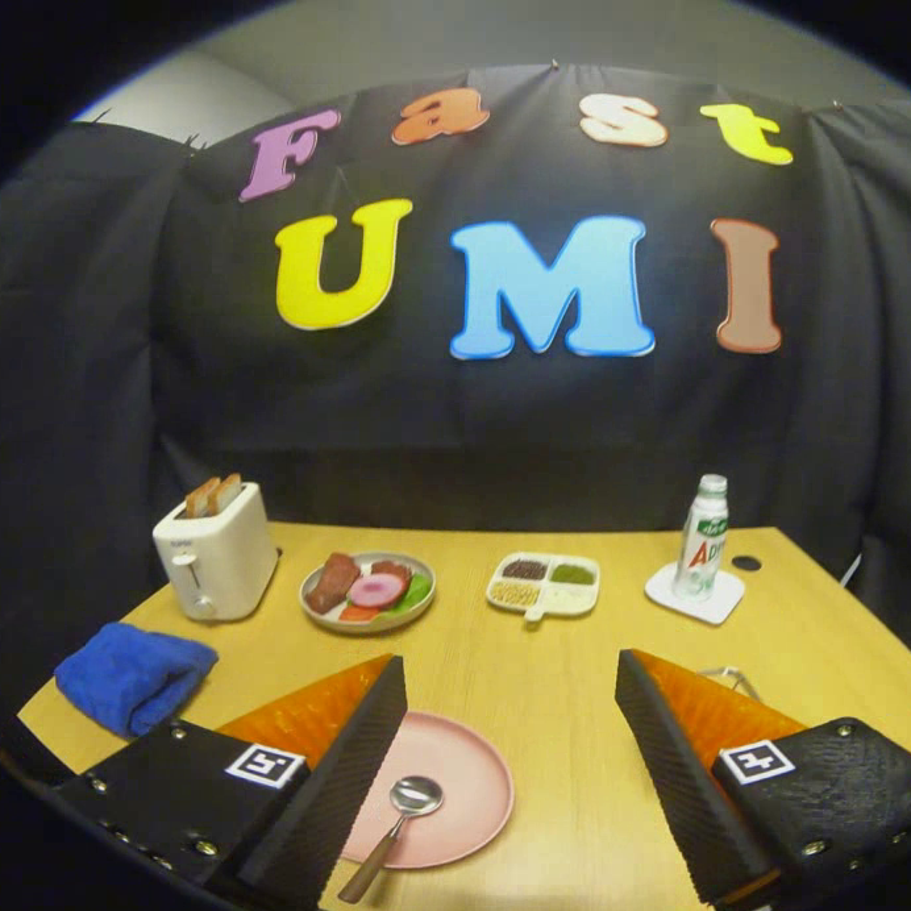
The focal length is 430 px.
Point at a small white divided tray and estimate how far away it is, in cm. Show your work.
Pixel: (545, 586)
Edge pixels: (487, 587), (599, 587)
Apparent size = 599 - 487 = 112 px
Real size ≈ 16.0 cm
Distance = focal length × real size / apparent size = 430 × 16.0 / 112 = 61.4 cm
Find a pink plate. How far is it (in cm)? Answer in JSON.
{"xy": [468, 789], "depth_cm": 26.0}
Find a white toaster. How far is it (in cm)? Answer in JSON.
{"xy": [215, 561], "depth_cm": 42.5}
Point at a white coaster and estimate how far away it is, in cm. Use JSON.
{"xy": [716, 606], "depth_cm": 52.4}
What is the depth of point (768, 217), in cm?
53.7
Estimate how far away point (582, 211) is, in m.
0.566
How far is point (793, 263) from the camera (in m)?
0.566
